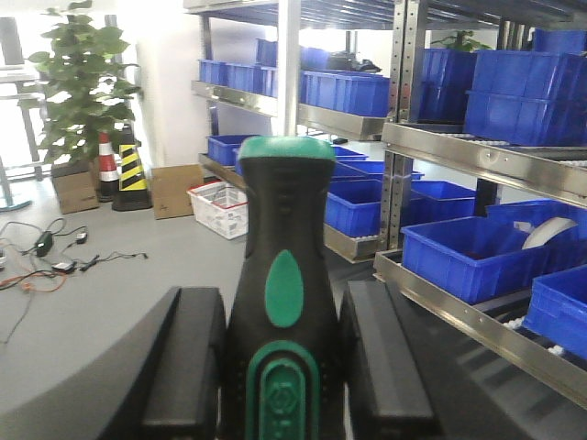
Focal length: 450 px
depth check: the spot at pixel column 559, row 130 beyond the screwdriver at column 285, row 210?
Yep.
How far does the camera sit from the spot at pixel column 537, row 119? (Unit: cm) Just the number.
152.4
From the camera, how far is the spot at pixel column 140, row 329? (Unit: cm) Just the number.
9.2
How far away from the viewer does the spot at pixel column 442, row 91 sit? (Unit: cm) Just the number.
191.0
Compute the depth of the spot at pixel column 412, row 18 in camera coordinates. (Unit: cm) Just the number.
154.9
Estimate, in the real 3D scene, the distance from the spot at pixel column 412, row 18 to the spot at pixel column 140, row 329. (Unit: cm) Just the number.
166.2
